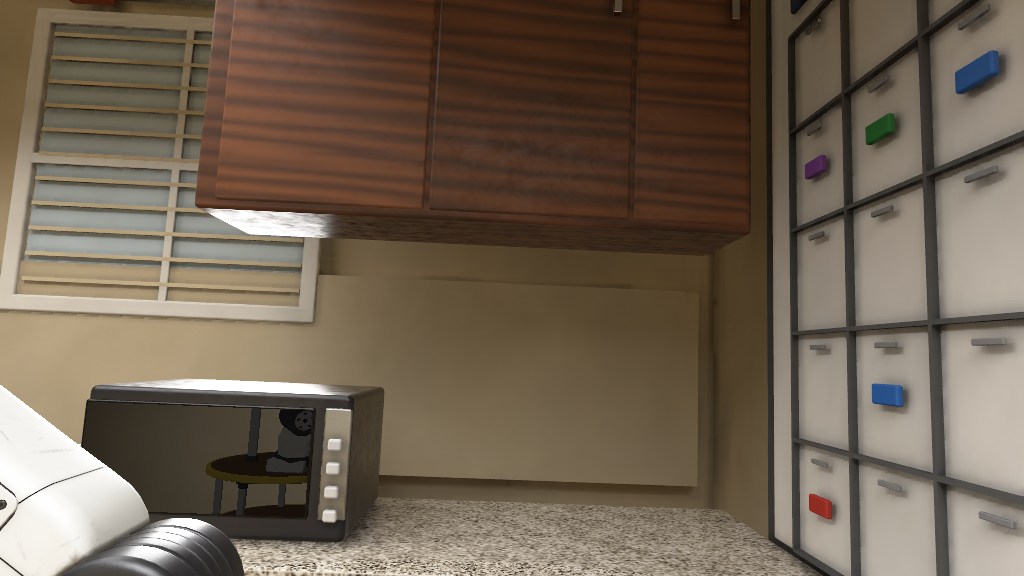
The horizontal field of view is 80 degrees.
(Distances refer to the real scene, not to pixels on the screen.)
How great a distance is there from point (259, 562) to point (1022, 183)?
1.41 metres

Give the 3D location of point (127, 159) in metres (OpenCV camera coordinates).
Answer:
(-1.408, -0.470, 2.243)

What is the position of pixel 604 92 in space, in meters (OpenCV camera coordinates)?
(0.235, -0.496, 1.555)

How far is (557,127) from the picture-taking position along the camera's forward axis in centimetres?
154.1

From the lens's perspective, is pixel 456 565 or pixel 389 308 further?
pixel 389 308

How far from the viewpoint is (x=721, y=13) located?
1591 millimetres

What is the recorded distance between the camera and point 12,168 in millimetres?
2357

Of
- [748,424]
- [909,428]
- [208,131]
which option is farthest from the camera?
[748,424]

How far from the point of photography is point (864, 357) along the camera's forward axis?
3.772ft

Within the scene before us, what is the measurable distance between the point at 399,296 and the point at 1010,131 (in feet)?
5.86

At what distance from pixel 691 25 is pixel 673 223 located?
1.721 feet

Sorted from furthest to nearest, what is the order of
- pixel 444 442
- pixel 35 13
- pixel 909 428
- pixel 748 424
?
pixel 35 13 → pixel 444 442 → pixel 748 424 → pixel 909 428

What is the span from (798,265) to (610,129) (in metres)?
0.56

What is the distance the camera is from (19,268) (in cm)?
219.6

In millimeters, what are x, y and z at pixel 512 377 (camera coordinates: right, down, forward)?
(2, 323, 2213)

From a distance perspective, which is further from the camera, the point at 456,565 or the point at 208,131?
the point at 208,131

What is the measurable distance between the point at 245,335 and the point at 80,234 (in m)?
0.71

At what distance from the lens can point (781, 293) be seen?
1.49 metres

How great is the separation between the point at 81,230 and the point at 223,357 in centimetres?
69.3

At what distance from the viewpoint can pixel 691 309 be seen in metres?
2.26

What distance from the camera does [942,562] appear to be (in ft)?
3.01

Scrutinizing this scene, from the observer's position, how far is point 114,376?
7.106 ft

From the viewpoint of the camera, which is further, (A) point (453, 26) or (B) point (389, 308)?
(B) point (389, 308)
